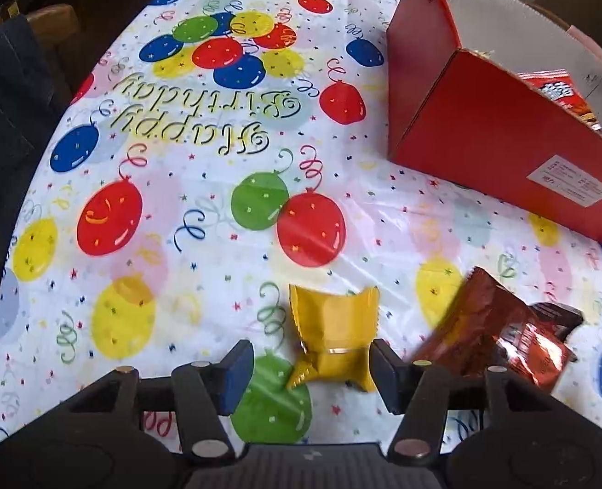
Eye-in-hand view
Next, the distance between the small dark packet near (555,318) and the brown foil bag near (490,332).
6.4 centimetres
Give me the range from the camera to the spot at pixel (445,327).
18.8 centimetres
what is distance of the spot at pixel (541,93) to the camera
14.6 centimetres
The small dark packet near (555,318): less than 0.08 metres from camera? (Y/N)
N
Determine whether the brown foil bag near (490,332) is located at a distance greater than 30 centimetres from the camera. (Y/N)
N
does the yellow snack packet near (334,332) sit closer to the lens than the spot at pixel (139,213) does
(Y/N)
Y
